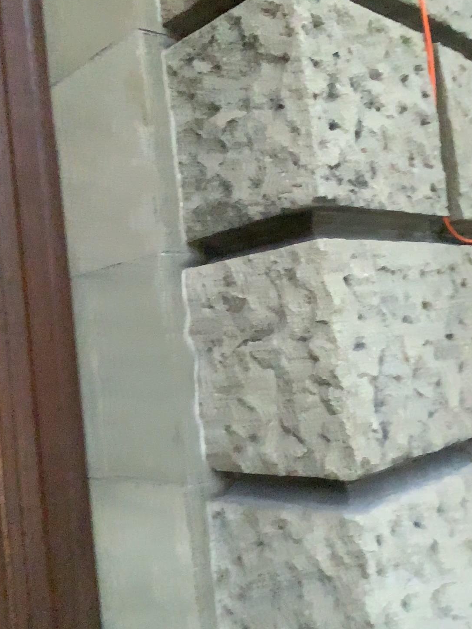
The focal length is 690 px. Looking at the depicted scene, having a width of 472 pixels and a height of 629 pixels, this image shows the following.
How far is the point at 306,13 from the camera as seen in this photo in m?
1.34

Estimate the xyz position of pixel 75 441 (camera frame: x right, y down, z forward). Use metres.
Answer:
(-0.40, 0.32, 1.72)

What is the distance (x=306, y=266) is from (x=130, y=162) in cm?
51

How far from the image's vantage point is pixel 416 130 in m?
1.62

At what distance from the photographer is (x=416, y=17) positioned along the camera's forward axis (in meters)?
1.70

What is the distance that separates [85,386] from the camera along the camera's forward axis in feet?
5.55

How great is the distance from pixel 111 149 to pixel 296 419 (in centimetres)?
75

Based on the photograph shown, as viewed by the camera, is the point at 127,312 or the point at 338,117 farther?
the point at 127,312

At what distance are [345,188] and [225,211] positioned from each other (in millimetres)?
248

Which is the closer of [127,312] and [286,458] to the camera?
[286,458]

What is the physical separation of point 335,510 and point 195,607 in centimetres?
42

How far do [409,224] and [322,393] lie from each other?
600 mm

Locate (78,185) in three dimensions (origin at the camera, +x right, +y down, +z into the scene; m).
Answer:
(-0.39, -0.32, 1.69)

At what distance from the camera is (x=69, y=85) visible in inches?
66.6

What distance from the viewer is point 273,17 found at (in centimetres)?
132

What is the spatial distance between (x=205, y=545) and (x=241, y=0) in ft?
3.79

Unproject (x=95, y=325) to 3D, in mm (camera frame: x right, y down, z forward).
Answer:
(-339, 26, 1647)

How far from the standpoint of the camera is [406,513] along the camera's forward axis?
136 centimetres

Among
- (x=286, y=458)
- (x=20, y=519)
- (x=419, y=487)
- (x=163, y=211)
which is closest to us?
(x=286, y=458)

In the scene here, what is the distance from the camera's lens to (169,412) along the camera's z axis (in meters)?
1.47

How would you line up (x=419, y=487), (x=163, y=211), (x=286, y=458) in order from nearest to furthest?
(x=286, y=458)
(x=419, y=487)
(x=163, y=211)

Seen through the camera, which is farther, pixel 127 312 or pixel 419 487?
pixel 127 312

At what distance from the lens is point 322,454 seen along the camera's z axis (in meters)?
1.28
